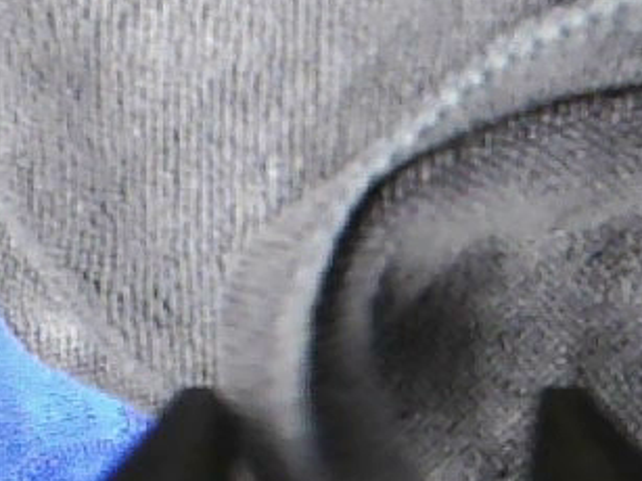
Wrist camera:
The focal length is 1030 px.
Operator: What's the range from the camera to point (297, 82)? Tell me briefly.
Robot: Estimated at 11.9 cm.
Operator: How far back from the lens is the slate grey-blue towel at (553, 111)? Tell me briefly.
Robot: Somewhere near 11.7 cm.
Operator: Not the pixel distance, the real one: how far is the slate grey-blue towel at (553, 111) from point (30, 51)? Tell me briefly.
Robot: About 6.3 cm, straight-line.
Operator: How far is point (492, 358) from point (346, 44)? Answer in a sentence.
Robot: My estimate is 4.6 cm.
Operator: What distance separates point (502, 404) from the camera? Tell me briefly.
Robot: 13.4 cm or so.
Operator: Tell me how far into the scene point (97, 272) sits, measured from the camera. Tell me briefly.
Robot: Maybe 13.4 cm.
